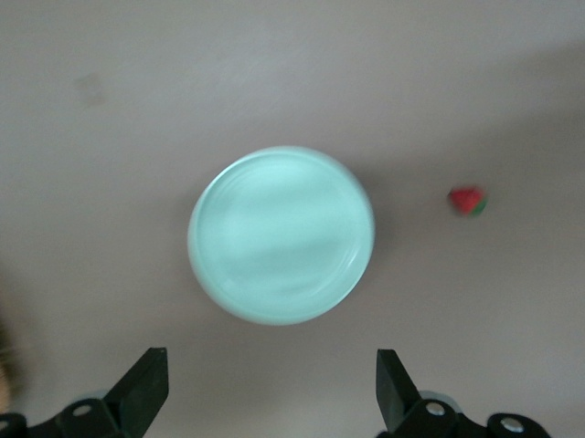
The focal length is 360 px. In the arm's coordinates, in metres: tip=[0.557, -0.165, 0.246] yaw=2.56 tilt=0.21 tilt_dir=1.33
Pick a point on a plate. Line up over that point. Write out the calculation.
Plate: pixel (281, 234)
Spot straight below the gripper: (269, 216)
Error right in the picture ≈ 0.011 m
Error up in the picture ≈ -0.023 m
Picture right, in the arm's axes = (cos(yaw), sin(yaw)) = (cos(2.56), sin(2.56)) = (-0.836, 0.549)
Picture up, in the arm's axes = (-sin(yaw), cos(yaw)) = (-0.549, -0.836)
Move = error right × picture right + error up × picture up = 0.011 × (-0.836, 0.549) + (-0.023) × (-0.549, -0.836) = (0.003, 0.025) m
New position = tip + move = (0.557, -0.165) + (0.003, 0.025) = (0.560, -0.140) m
Length of the move = √(0.003² + 0.025²) = 0.025 m
Already lined up (within 0.02 m)? 0.025 ≥ 0.02, so no
